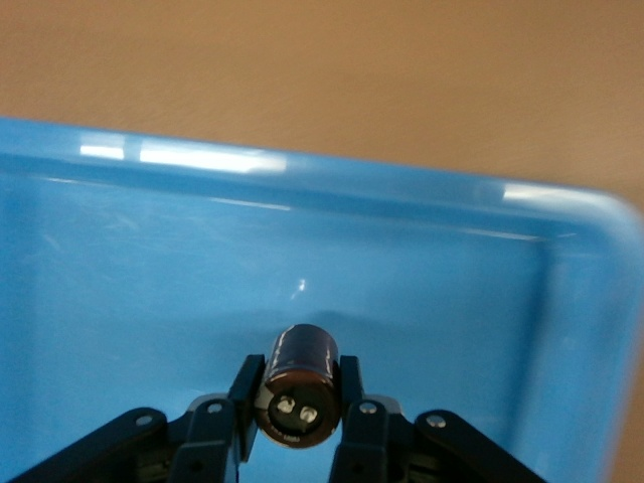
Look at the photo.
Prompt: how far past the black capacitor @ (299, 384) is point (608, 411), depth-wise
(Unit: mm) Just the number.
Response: 48

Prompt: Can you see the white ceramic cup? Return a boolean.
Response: false

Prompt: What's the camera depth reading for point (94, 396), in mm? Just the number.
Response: 202

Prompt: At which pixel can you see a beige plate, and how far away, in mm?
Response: not found

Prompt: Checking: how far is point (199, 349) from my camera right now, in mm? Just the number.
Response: 198

